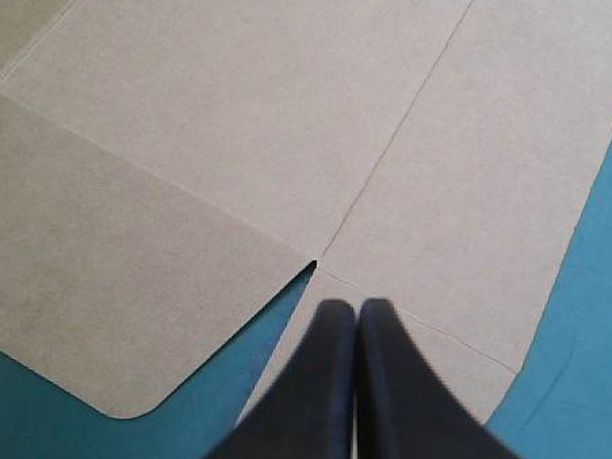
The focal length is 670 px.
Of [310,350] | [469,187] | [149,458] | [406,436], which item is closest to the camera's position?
[406,436]

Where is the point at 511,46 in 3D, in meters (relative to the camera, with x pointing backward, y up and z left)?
(-0.358, 0.101, -0.113)

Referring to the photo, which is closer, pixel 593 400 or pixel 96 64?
pixel 593 400

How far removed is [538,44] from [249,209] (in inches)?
7.28

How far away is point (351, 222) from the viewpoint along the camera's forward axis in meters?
0.317

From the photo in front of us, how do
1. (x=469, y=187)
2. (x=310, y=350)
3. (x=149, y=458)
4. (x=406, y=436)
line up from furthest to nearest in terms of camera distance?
(x=469, y=187) > (x=149, y=458) > (x=310, y=350) > (x=406, y=436)

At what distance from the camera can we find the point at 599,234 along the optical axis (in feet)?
1.037

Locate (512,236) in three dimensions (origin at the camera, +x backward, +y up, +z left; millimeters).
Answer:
(-315, -3, -98)

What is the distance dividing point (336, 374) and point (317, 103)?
0.863ft

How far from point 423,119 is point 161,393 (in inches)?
7.05

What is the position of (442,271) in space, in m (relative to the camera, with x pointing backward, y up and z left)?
(-0.309, -0.019, -0.063)

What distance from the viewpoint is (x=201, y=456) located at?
0.922 ft

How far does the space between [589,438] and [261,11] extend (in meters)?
0.264

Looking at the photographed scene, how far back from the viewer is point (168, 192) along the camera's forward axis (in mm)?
322

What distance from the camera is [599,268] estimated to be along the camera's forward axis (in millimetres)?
310

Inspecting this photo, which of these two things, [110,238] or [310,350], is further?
[110,238]

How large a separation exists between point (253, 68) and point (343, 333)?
267 mm

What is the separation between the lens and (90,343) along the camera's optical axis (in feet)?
0.972

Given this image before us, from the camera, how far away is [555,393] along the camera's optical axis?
290 mm

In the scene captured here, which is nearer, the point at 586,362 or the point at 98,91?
the point at 586,362

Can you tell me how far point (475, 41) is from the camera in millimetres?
359

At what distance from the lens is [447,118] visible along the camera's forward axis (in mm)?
339

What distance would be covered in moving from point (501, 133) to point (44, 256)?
227 millimetres
